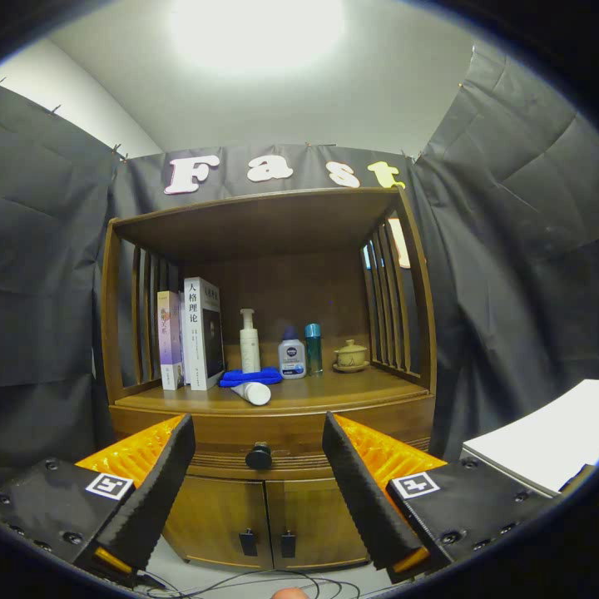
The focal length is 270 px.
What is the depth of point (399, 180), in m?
1.191
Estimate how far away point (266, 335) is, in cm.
73.2
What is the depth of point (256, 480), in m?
0.343
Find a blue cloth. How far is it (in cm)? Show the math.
Position in the image: (234, 377)
Endpoints: (220, 379), (281, 374)
Apparent size = sqrt((281 - 220)^2 + (379 - 374)^2) = 61 px
Actual size ≈ 13.4 cm
Depth = focal length * actual size / apparent size = 270 * 13.4 / 61 = 59.3 cm
